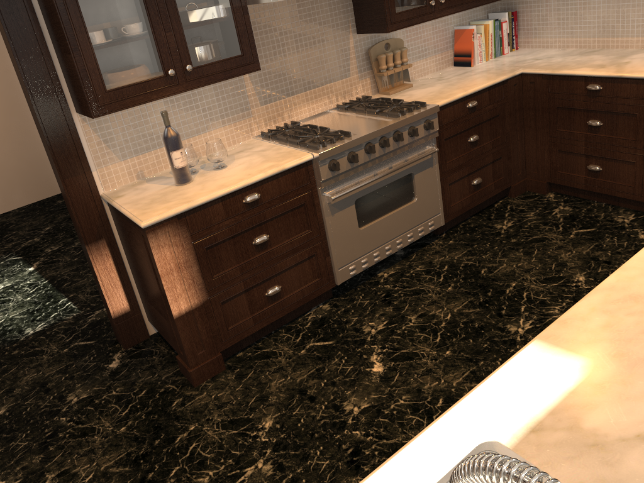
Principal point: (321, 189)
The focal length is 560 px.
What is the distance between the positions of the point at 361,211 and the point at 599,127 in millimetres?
1656

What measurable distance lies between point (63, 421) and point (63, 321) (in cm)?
100

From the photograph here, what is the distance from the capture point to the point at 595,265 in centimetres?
309

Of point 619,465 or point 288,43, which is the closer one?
point 619,465

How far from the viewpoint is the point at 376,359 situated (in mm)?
2694

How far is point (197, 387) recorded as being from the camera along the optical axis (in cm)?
274

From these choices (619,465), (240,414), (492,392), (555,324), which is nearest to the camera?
(619,465)

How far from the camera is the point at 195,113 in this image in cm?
311

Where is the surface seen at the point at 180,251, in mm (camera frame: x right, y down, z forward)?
(-652, 289, 2554)

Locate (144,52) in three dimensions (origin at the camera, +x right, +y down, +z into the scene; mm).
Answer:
(-827, -638, 2595)

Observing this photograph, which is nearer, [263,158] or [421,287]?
[263,158]

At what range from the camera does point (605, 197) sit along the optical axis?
12.2 feet

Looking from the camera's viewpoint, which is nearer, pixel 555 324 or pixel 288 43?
pixel 555 324

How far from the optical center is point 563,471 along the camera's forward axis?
972mm

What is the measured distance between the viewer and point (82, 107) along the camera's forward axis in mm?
2607

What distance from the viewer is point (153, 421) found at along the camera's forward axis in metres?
2.57

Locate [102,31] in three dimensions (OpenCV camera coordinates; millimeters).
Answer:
(-976, -701, 2465)

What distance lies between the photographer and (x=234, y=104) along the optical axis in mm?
3245

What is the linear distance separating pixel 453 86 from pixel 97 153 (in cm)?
224

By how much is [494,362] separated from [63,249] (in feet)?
11.9

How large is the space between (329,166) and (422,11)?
137 cm

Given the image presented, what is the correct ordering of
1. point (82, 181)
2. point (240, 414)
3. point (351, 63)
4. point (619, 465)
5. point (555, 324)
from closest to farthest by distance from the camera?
point (619, 465), point (555, 324), point (240, 414), point (82, 181), point (351, 63)

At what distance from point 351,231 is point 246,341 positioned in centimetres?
83
